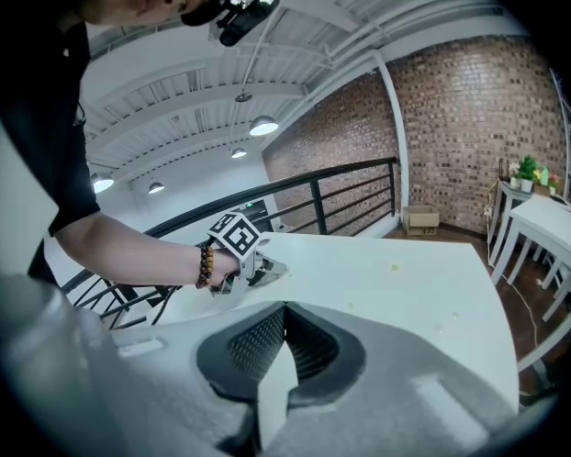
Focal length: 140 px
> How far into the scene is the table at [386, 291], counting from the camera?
21.9 centimeters
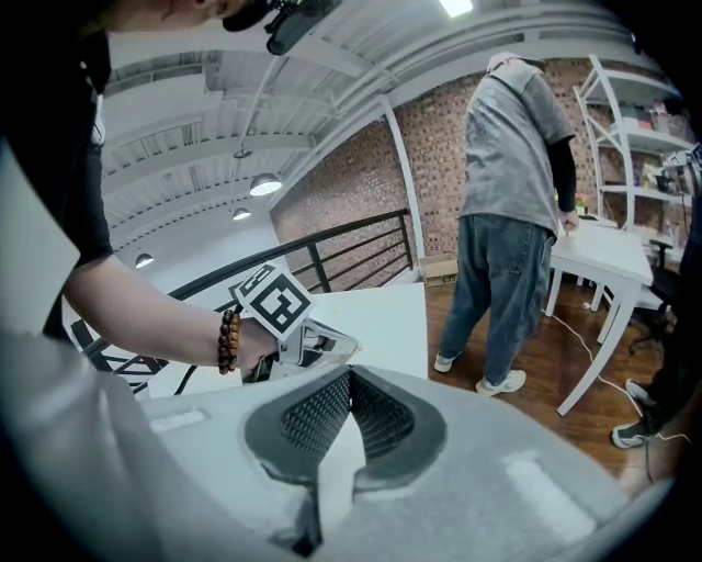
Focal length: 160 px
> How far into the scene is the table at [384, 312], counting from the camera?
38.6 centimeters
